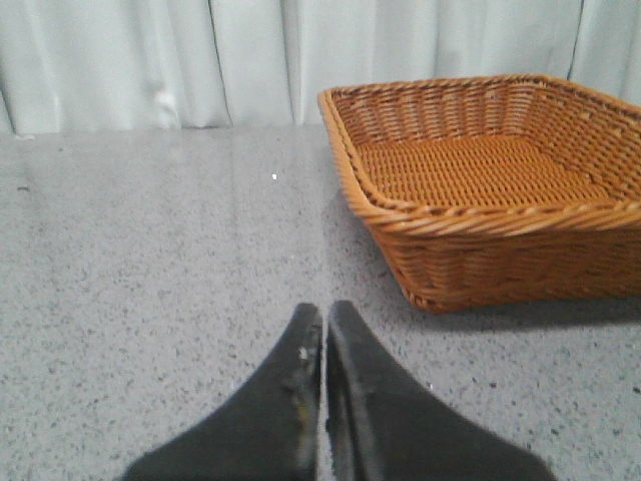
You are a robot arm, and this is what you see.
- How far does the wicker basket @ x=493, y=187 sit to either side of the jaws in centimeters?
- 13.9cm to the right
